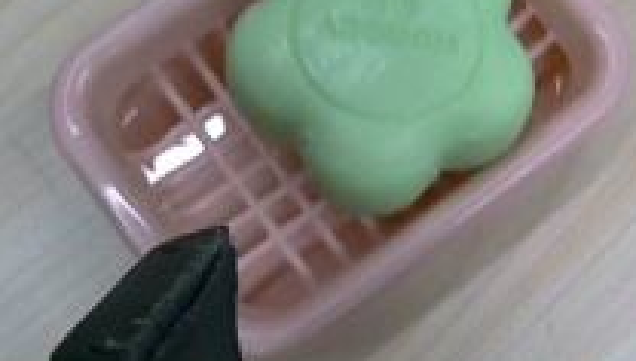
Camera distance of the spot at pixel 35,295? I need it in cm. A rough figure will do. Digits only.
18
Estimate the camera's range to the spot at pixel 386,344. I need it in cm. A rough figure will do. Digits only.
17
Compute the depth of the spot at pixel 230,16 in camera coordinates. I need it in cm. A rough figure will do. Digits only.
18
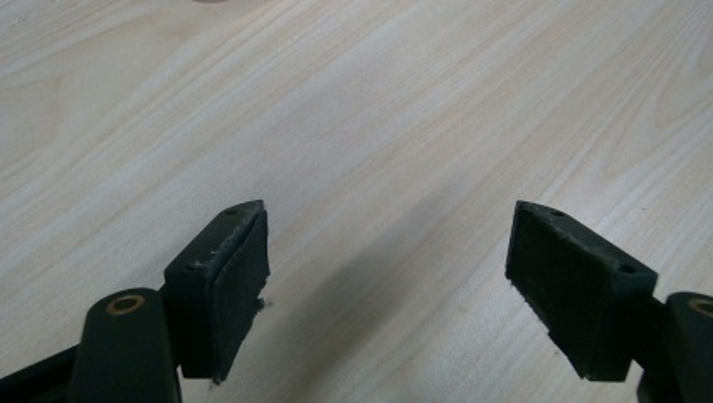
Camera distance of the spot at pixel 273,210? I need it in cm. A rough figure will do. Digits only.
14
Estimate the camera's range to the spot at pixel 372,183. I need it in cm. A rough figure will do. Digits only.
15
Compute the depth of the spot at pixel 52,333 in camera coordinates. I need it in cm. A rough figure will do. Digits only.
12
